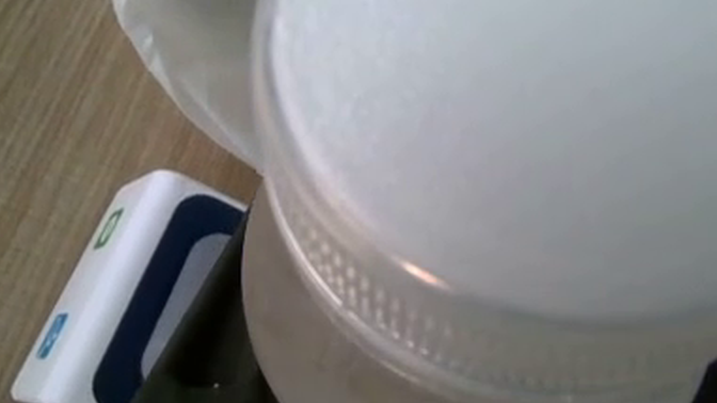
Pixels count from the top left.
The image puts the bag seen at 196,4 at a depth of 10.0 inches.
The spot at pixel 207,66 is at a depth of 10.3 inches.
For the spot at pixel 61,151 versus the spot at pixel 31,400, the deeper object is the spot at pixel 61,151.
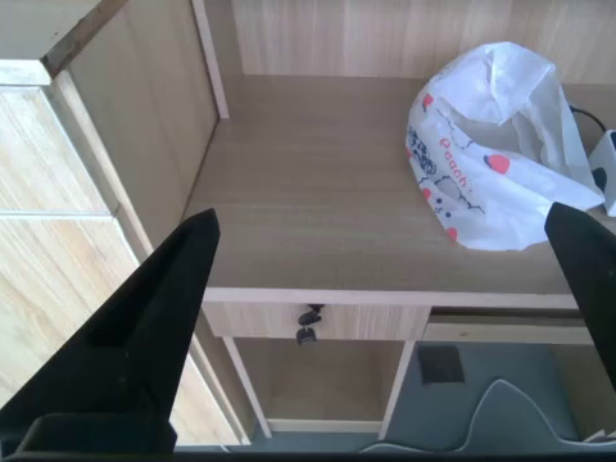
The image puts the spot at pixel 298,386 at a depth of 39.2 inches.
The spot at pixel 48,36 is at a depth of 13.1 inches.
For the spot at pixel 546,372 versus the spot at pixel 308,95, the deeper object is the spot at pixel 546,372.
